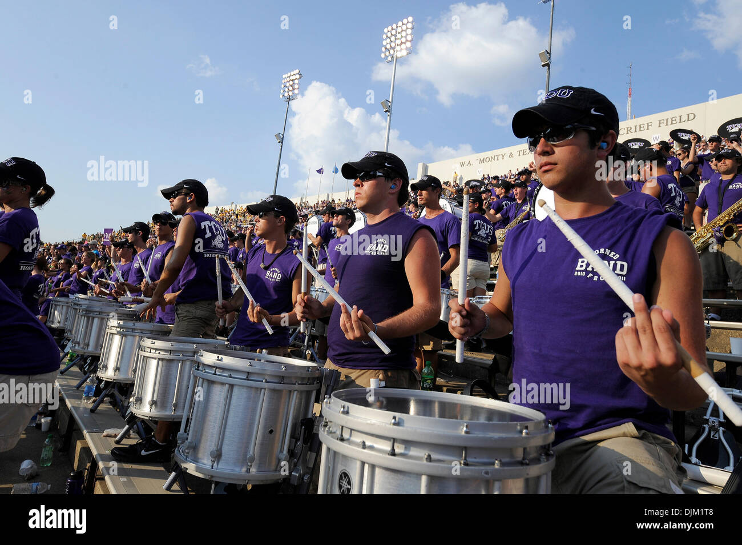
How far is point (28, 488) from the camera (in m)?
4.46
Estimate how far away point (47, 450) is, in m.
5.99
